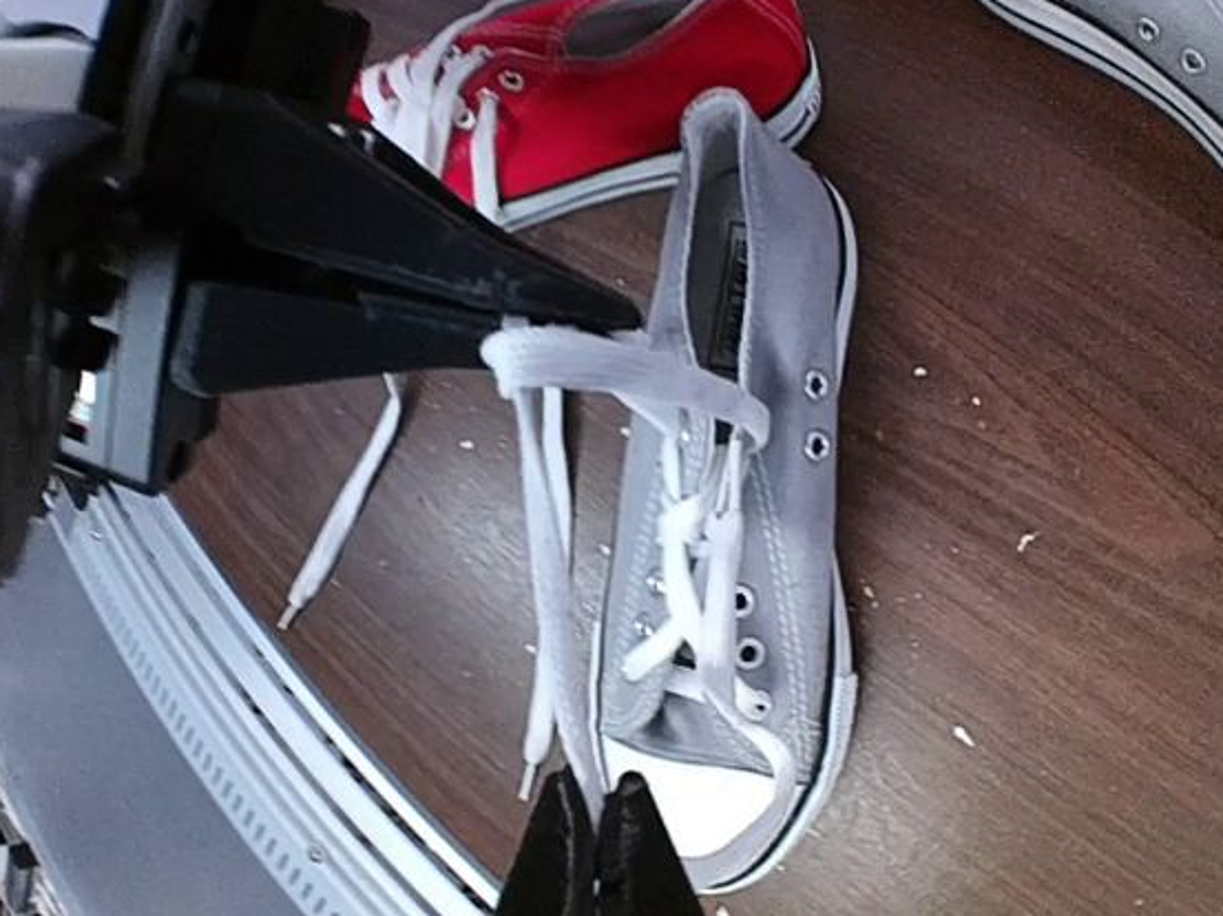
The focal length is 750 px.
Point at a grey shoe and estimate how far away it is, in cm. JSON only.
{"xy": [724, 680], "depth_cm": 20.3}
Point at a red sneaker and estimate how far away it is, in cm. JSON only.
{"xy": [542, 107], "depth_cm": 26.6}
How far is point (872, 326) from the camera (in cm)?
24.3
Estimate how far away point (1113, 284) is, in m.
0.20
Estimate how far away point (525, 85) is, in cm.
26.5
